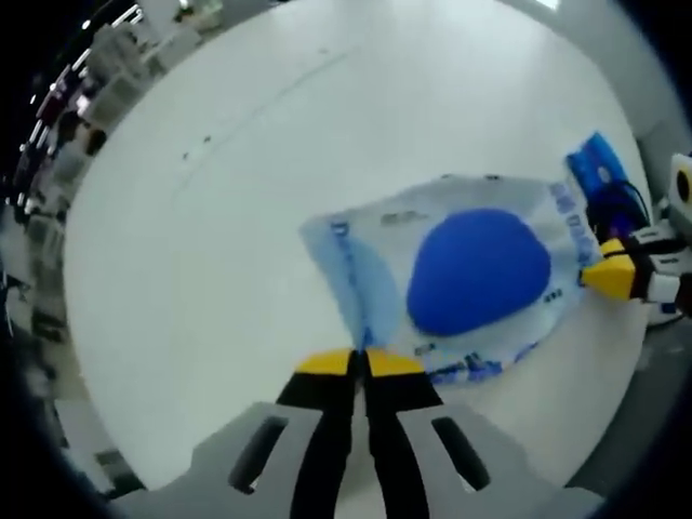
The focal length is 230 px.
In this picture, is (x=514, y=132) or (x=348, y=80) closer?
(x=514, y=132)

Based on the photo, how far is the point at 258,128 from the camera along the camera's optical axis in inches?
7.53

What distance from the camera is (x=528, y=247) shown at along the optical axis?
0.13 metres

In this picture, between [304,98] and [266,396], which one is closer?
[266,396]

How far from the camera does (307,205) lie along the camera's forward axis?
6.42 inches

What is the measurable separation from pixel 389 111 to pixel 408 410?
0.22 m

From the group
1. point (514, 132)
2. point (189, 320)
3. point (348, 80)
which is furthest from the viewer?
point (348, 80)

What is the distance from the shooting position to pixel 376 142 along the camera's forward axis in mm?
174

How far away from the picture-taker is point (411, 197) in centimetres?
15.1

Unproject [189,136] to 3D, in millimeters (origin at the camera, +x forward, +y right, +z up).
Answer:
(205, -207, 148)

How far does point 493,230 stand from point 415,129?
0.366 feet

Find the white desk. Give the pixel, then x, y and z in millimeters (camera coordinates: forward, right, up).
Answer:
[216,216], at (168, -117, 32)

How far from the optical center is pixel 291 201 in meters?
0.17

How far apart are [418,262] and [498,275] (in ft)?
0.18

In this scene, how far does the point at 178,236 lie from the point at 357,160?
0.17 meters

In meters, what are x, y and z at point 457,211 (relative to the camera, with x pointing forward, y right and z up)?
(0.139, 0.068, 0.028)

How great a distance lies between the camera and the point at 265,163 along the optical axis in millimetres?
177

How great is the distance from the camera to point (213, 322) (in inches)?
5.72
